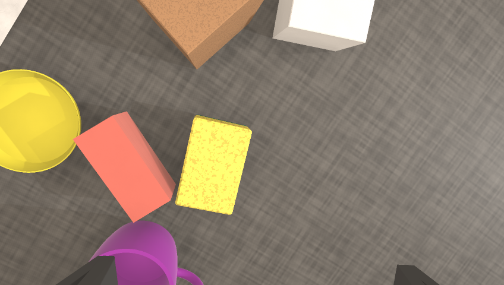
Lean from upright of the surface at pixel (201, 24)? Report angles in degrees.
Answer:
90
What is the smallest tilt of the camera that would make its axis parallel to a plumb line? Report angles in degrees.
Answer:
12
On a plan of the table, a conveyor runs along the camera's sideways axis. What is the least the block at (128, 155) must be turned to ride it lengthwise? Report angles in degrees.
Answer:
60
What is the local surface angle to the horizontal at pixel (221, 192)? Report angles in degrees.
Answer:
0
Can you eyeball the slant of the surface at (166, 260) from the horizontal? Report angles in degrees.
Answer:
90
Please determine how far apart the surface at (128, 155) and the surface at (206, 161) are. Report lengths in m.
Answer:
0.075
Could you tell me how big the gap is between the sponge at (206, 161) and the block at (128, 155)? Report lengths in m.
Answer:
0.004
